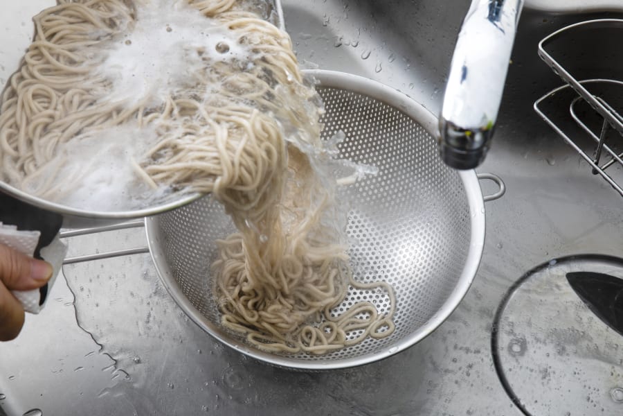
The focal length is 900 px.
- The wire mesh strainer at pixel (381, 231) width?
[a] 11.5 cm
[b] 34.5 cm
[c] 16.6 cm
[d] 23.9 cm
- [d] 23.9 cm
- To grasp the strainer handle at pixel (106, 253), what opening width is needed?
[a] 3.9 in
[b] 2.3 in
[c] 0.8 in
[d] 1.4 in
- [c] 0.8 in
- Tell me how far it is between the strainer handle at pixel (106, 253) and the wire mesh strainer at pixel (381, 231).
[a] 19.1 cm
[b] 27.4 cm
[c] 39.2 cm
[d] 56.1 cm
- [a] 19.1 cm
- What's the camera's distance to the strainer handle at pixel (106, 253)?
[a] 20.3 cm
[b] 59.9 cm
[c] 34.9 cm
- [b] 59.9 cm
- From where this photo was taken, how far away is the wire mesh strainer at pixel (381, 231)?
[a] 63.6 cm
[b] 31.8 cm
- [a] 63.6 cm
